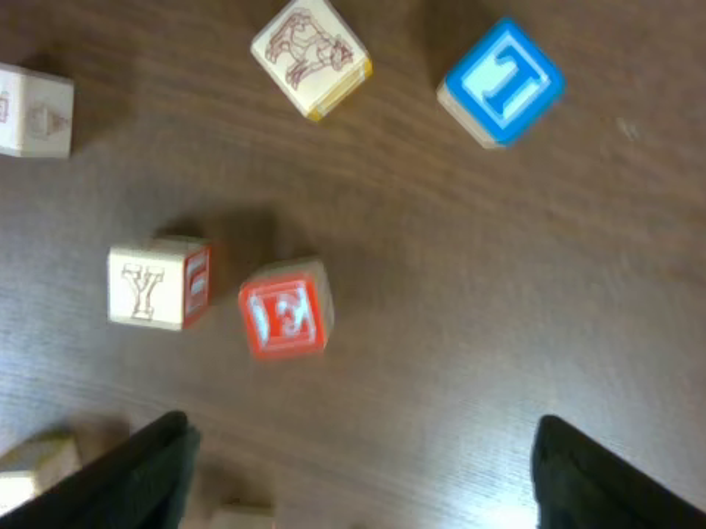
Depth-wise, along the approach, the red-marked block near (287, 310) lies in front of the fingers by 8.8 cm.
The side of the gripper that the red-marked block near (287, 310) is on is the left.
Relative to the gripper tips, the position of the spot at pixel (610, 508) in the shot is lower.
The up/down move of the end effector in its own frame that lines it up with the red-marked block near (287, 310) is 2.2 cm down.
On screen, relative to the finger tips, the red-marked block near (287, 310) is higher.
